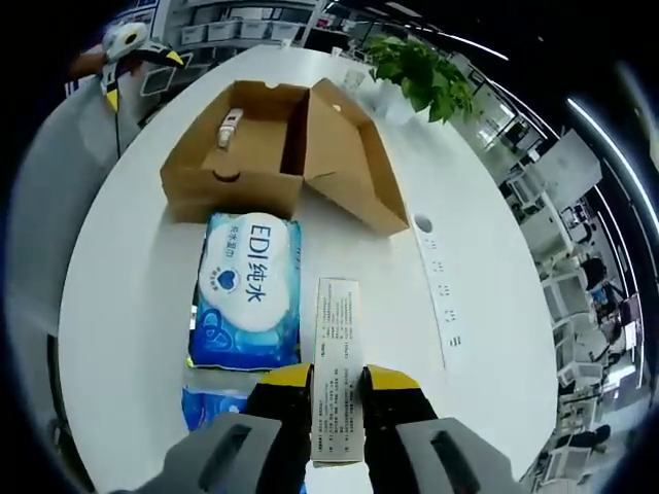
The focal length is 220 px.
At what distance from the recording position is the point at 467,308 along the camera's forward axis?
0.326 m

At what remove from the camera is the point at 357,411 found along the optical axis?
93mm

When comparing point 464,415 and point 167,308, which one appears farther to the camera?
point 464,415

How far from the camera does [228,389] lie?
0.545 ft

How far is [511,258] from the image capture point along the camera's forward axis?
1.576 ft

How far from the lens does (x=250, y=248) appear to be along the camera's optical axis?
172 mm

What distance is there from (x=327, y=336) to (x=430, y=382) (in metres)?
0.215

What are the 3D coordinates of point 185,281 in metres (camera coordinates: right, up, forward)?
(-0.169, -0.019, 0.195)

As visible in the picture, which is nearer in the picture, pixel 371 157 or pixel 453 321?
pixel 453 321

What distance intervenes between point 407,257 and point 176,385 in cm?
34.4

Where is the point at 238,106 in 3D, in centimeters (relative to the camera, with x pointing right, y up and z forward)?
(-20.2, 31.5, 31.3)

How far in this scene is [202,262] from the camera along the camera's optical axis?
0.499 ft

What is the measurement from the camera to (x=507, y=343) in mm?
333

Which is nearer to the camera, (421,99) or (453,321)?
(453,321)

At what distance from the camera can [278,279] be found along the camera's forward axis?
0.170 m

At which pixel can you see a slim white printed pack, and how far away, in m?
(337, 350), 0.114 m

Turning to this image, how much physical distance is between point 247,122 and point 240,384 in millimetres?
440

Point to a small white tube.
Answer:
(229, 128)

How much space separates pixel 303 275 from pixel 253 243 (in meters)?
0.086

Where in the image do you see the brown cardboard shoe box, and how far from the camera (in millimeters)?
(257, 154), 306 millimeters

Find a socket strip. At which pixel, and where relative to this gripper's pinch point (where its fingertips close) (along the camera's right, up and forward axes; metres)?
(438, 278), offset (0.147, 0.032, 0.199)

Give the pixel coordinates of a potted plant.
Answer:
(422,67)
